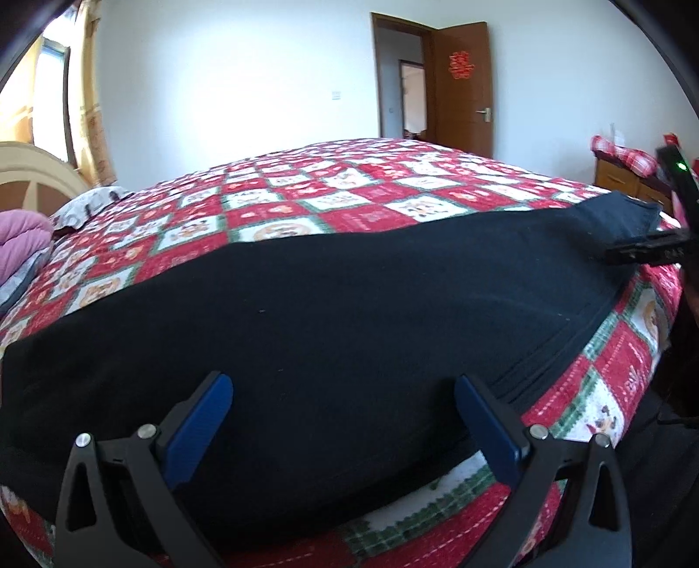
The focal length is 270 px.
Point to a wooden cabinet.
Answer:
(621, 179)

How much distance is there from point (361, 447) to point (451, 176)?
1.608ft

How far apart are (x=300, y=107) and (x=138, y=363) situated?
248.0cm

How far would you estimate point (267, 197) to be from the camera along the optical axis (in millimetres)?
391

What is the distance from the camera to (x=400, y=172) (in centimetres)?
47.5

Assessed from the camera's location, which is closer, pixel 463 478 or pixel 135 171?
pixel 463 478

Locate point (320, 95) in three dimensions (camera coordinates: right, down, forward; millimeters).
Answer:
(-188, -1814, 1887)

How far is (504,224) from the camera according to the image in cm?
20.9

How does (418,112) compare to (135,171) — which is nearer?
(135,171)

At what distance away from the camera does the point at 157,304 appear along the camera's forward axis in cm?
13.4

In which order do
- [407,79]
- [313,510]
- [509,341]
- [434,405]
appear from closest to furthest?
[313,510], [434,405], [509,341], [407,79]

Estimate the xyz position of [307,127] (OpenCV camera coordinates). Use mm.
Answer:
(-300, -1523, 2025)

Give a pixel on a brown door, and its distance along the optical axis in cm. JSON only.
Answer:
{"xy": [463, 88], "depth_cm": 186.1}

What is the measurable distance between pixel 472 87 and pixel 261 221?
285.1 centimetres

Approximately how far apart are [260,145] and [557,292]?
7.797 ft

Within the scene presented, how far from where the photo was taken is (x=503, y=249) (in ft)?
0.579

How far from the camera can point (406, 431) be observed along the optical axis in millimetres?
89

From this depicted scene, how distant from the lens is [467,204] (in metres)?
0.288

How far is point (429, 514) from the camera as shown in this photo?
7.4 centimetres
